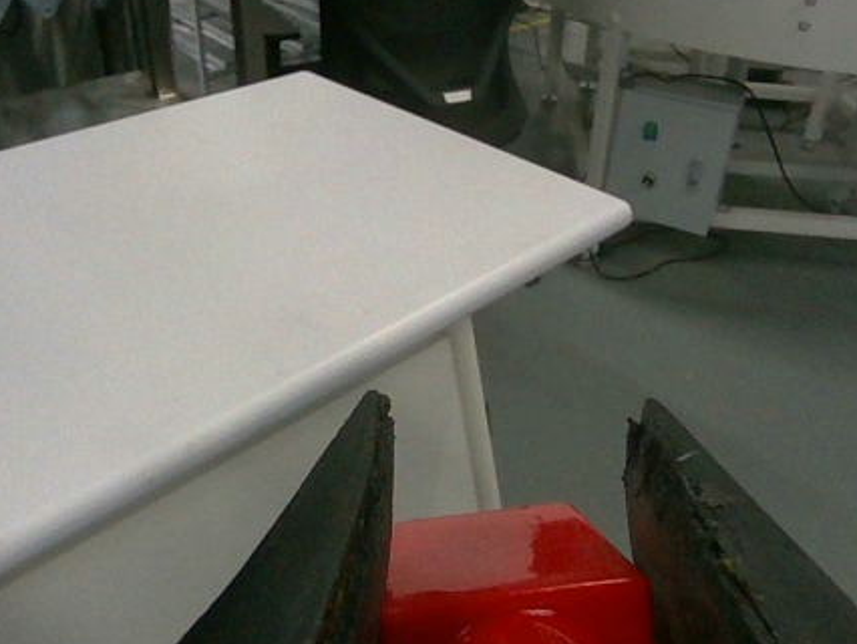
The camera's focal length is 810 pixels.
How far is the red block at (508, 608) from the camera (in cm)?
8.4
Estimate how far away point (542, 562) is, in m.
0.089
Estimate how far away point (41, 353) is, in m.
0.525
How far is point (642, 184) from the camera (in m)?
1.845
